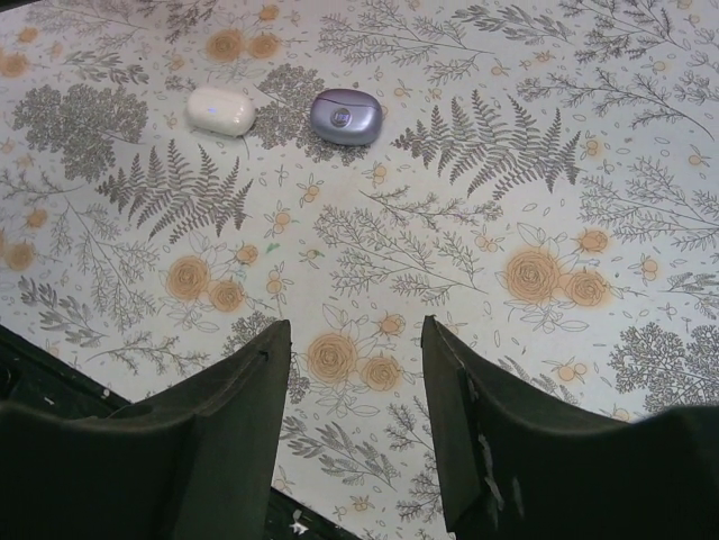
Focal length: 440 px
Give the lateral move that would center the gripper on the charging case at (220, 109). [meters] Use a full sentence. To be in line with the charging case at (220, 109), the fingertips should slide 0.125 m left.
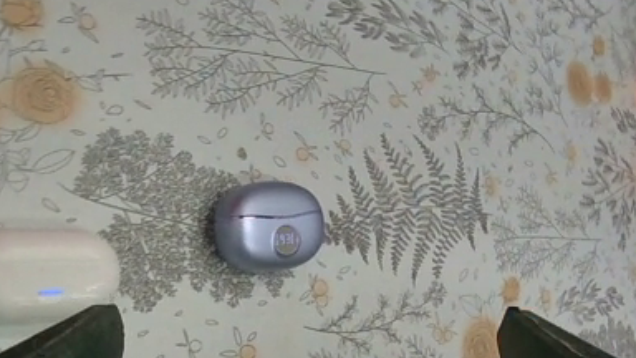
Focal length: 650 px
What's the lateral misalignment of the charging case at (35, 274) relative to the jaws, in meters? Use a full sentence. The arm's lateral step to align the jaws with the charging case at (35, 274) is 0.116 m left.
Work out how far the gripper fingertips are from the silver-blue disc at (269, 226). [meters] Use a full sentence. The distance from the fingertips to the silver-blue disc at (269, 226) is 0.190 m.
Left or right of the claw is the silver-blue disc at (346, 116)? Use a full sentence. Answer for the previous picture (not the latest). Measured against the claw, the silver-blue disc at (346, 116) lies left.
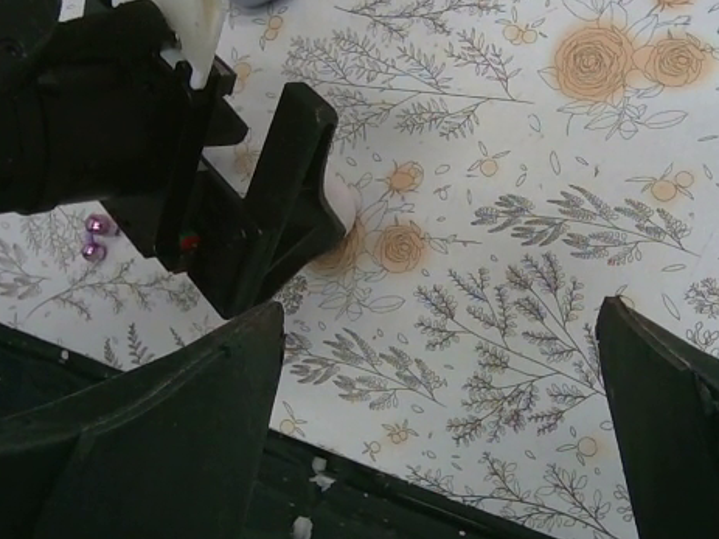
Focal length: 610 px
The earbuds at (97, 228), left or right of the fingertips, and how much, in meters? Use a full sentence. The TCP must translate sideways to align with the earbuds at (97, 228), by 0.217 m left.
